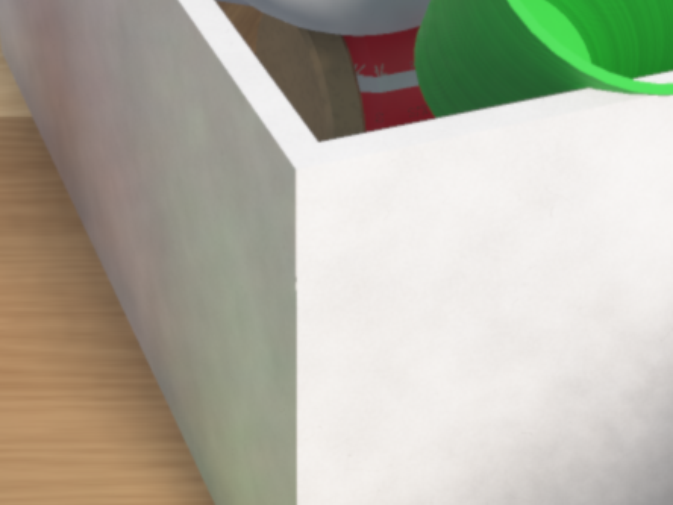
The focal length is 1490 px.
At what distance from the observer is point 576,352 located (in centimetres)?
38.6

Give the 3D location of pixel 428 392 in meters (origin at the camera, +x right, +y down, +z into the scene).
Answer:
(0.023, 0.035, 0.372)

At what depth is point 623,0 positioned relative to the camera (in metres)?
0.41

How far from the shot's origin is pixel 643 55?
0.41 metres

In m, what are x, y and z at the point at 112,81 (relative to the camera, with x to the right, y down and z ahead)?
(-0.070, -0.054, 0.477)

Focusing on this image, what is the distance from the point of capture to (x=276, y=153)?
0.33 m

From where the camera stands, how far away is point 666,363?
0.40 meters

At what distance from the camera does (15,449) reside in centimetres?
49.1

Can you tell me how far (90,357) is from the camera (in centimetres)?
52.8

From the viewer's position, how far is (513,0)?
34.0 cm

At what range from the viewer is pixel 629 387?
0.40m
